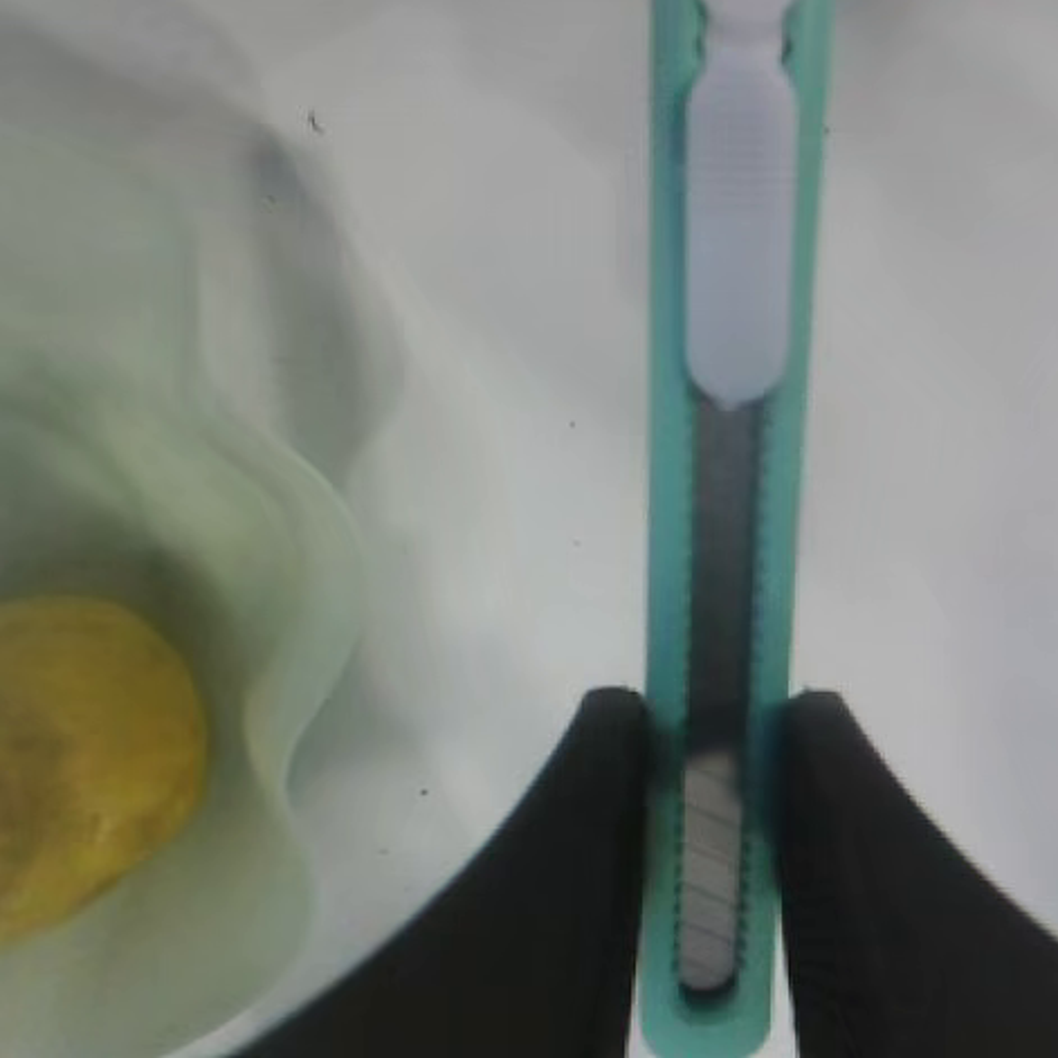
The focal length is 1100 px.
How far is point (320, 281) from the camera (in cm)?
24.9
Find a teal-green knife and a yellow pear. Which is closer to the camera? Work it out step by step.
Teal-green knife: at (740, 317), depth ≈ 9.5 cm
Yellow pear: at (64, 758), depth ≈ 20.4 cm
Depths: 9.5 < 20.4
Answer: teal-green knife
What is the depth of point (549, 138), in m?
0.244
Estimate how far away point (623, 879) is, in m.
0.090
